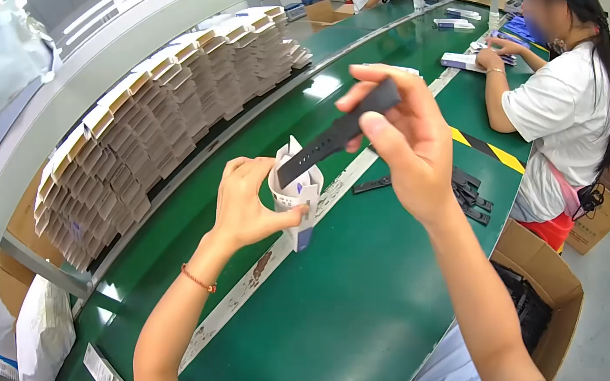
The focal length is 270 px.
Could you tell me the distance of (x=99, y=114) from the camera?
0.541 m

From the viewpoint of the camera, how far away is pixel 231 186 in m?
0.294

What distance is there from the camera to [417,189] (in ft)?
0.563

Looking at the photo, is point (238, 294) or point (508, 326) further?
point (238, 294)

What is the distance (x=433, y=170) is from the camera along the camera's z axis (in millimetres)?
166

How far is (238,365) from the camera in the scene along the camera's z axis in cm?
37.5

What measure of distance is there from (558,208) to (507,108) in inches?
16.28

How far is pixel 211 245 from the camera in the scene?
0.291 m

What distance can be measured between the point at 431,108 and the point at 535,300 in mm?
1022

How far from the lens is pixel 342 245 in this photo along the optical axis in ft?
1.533

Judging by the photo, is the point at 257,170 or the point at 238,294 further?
the point at 238,294

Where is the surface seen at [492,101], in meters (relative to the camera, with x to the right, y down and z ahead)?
(0.445, -0.233, 0.502)

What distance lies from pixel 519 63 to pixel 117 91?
1.358m

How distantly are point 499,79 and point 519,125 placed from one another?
152 mm

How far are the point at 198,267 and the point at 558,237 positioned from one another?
1.076 meters

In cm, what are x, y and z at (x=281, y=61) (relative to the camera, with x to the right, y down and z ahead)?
(-8.5, -44.1, 83.3)

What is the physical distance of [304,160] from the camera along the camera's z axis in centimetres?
23.3

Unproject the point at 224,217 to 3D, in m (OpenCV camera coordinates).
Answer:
(-0.093, 0.030, 0.297)

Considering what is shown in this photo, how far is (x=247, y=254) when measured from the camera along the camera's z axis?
0.501 m

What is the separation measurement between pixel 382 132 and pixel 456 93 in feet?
2.176
